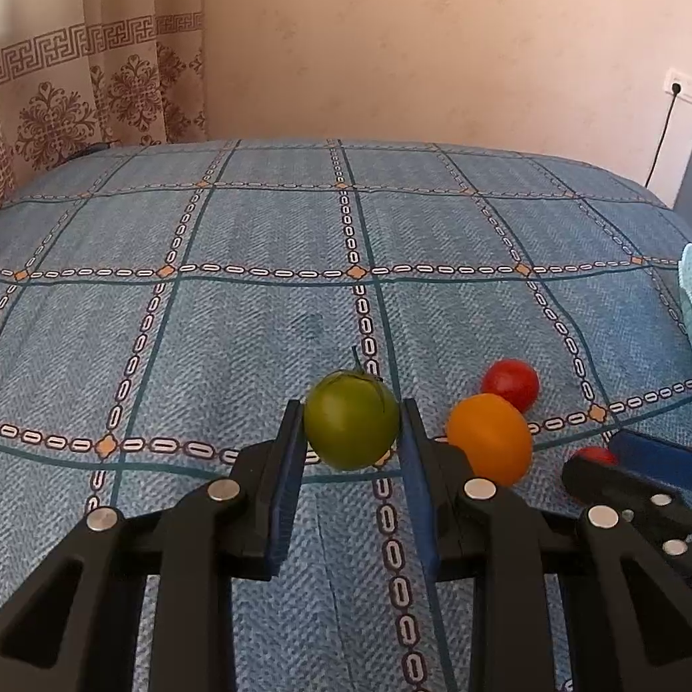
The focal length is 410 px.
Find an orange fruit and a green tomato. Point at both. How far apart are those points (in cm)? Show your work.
Orange fruit: pixel (487, 427), depth ≈ 15.6 cm
Green tomato: pixel (349, 413), depth ≈ 10.6 cm
Difference in the image plane ≈ 6.0 cm
Depth difference = 15.6 - 10.6 = 5.0 cm
Straight-line distance = √(difference in the image plane² + depth difference²) = √(6.0² + 5.0²) = 7.8 cm
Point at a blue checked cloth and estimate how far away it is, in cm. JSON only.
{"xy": [131, 322], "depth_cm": 21.4}
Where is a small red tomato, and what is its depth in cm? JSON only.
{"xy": [513, 379], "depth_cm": 18.4}
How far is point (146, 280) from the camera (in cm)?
24.4
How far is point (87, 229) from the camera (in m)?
0.283
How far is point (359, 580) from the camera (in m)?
0.130
